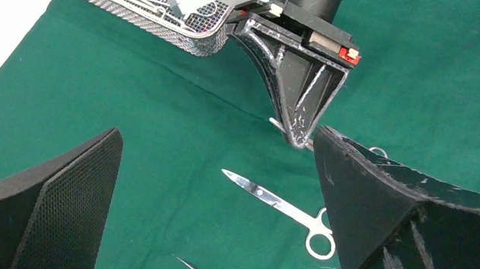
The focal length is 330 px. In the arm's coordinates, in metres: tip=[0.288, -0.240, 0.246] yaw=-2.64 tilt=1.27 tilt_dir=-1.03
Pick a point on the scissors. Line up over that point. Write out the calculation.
Scissors: at (312, 222)
Going straight down, the gripper lands at: (248, 189)
Gap right in the picture ≈ 0.065 m
Gap up in the picture ≈ -0.033 m
Picture right, in the arm's axes = (cos(yaw), sin(yaw)) = (cos(-2.64), sin(-2.64)) = (-0.877, -0.481)
Picture up, in the arm's axes = (-sin(yaw), cos(yaw)) = (0.481, -0.877)
Move = gap right × picture right + gap up × picture up = 0.065 × (-0.877, -0.481) + (-0.033) × (0.481, -0.877) = (-0.073, -0.002) m
Target = tip + move = (0.288, -0.240) + (-0.073, -0.002) = (0.215, -0.242) m
Length of the move = √((-0.073)² + (-0.002)²) = 0.073 m
Lined up to begin with (within 0.02 m)? 0.073 ≥ 0.02, so no
